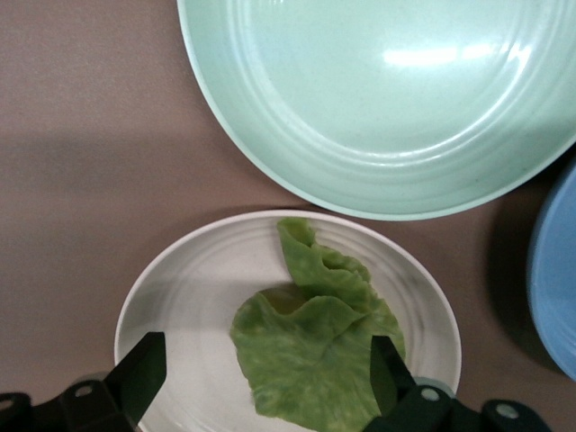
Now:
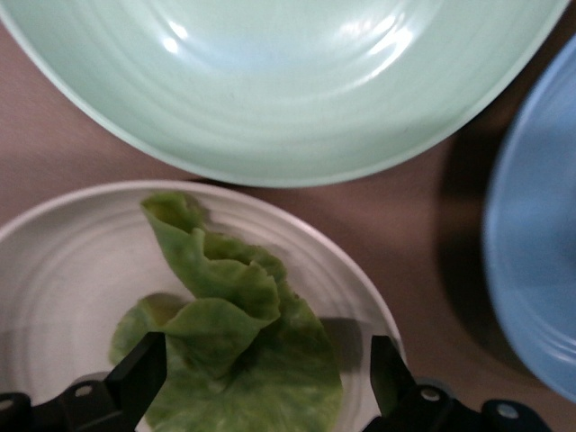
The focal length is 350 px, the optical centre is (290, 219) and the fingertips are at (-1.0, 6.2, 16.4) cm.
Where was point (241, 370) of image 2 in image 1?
[328, 349]
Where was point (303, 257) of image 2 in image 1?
[386, 267]
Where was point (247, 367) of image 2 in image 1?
[333, 347]
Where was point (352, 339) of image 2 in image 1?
[415, 331]
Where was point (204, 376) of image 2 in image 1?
[304, 352]
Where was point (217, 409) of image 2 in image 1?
[306, 378]
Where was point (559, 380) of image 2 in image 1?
out of view
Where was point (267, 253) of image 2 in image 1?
[359, 263]
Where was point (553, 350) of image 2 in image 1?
out of view
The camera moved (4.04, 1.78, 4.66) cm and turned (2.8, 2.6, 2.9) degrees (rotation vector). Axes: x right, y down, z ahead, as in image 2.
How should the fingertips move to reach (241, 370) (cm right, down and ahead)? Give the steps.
Same point in image 1: (328, 349)
Lens distortion: small
Without the rotation = (328, 349) rotated by (-2.8, -2.6, -2.9) degrees = (320, 366)
Parallax in x = 320 - 241 = 79 px
Pixels from centre = 320 - 290 = 30 px
Depth = (focal length * move right - pixels from centre * move ahead) / parallax = (350 * 4.04 - 30 * 4.66) / 79 = (1414 - 139.8) / 79 = 1274.2 / 79 = 16.1 cm
Right of the camera = (x - centre x) * depth / focal length = (241 - 290) * 16.1 / 350 = -2.3 cm
Down from the camera = (y - centre y) * depth / focal length = (370 - 219) * 16.1 / 350 = 6.9 cm
From the fingertips = (right, down, depth) - fingertips = (-2.3, 6.9, 16.1) - (-1.0, 6.2, 16.4) = (-1.3, 0.7, -0.3) cm
If I closed now, would that point be between the fingertips? yes
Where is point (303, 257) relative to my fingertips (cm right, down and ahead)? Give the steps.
Same point in image 1: (386, 267)
Lens distortion: small
Without the rotation = (386, 267) rotated by (-2.8, -2.6, -2.9) degrees = (372, 279)
Parallax in x = 372 - 303 = 69 px
Pixels from centre = 372 - 290 = 82 px
Depth = (focal length * move right - pixels from centre * move ahead) / parallax = (350 * 4.04 - 82 * 4.66) / 69 = (1414 - 382.12) / 69 = 1031.88 / 69 = 15.0 cm
Right of the camera = (x - centre x) * depth / focal length = (303 - 290) * 15.0 / 350 = 0.6 cm
Down from the camera = (y - centre y) * depth / focal length = (257 - 219) * 15.0 / 350 = 1.6 cm
From the fingertips = (right, down, depth) - fingertips = (0.6, 1.6, 15.0) - (-1.0, 6.2, 16.4) = (1.6, -4.6, -1.4) cm
If I closed now, would that point be between the fingertips? no
